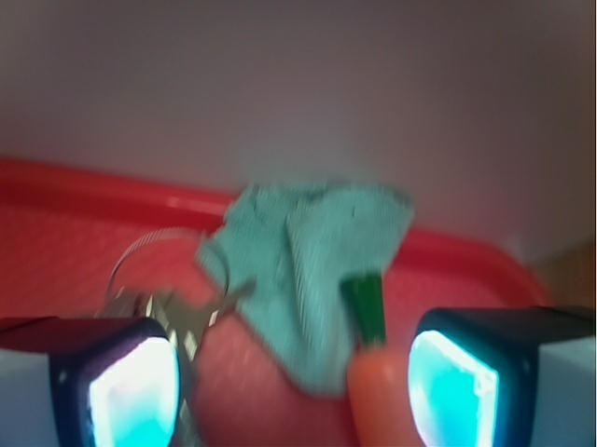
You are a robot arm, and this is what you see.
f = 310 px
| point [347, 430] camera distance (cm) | 16.0 |
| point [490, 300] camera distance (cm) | 20.5 |
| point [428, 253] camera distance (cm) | 20.4 |
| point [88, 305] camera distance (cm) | 15.8 |
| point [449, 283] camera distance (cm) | 20.4 |
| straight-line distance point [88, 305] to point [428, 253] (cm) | 20.8 |
